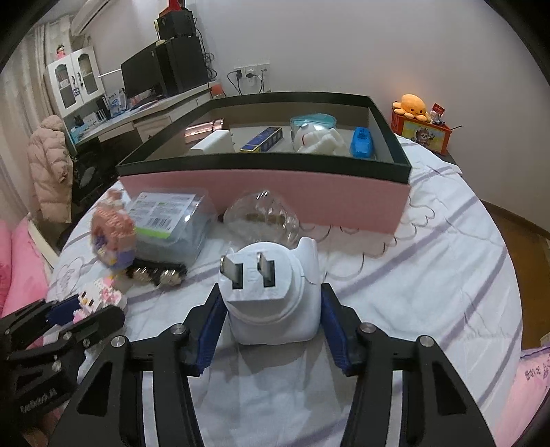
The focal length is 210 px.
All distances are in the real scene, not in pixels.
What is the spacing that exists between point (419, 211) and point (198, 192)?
0.197 metres

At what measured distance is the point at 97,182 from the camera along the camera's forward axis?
131.0 cm

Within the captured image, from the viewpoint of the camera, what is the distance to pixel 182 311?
129 millimetres

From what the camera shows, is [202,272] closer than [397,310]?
No

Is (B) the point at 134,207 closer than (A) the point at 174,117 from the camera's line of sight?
Yes

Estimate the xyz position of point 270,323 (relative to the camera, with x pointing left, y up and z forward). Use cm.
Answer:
(0.0, -3.9, 8.9)

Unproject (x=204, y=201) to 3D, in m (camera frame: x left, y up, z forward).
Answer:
(0.053, 0.027, 0.163)

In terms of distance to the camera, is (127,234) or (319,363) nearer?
(319,363)

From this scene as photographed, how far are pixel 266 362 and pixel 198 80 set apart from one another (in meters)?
1.446

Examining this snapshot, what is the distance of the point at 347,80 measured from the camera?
91.7 centimetres

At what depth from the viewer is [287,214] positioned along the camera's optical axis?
146 mm

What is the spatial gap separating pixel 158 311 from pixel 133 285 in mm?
39

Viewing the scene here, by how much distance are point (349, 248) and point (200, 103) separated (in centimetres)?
130.5

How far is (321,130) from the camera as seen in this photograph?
16.3cm

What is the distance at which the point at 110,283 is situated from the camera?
0.129 meters

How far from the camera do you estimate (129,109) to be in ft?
4.445

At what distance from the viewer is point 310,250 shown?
0.110 meters
